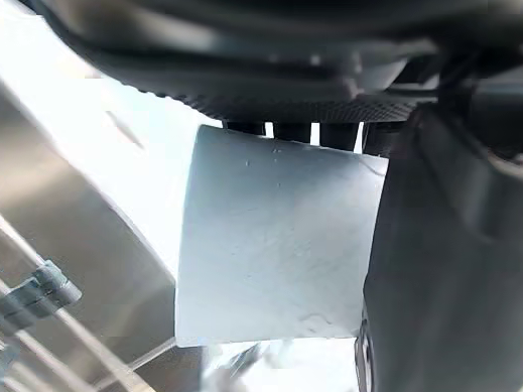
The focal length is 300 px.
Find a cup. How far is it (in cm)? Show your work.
Location: (275, 242)
Edge pixels: (258, 339), (292, 142)
Size in the image = √((292 − 258)² + (339 − 142)²) = 200 px
Actual size ≈ 5.8 cm
Depth = focal length × actual size / size in the image = 300 × 5.8 / 200 = 8.7 cm
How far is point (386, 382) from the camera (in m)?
0.070
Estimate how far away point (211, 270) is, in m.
0.081
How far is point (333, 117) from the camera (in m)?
0.076
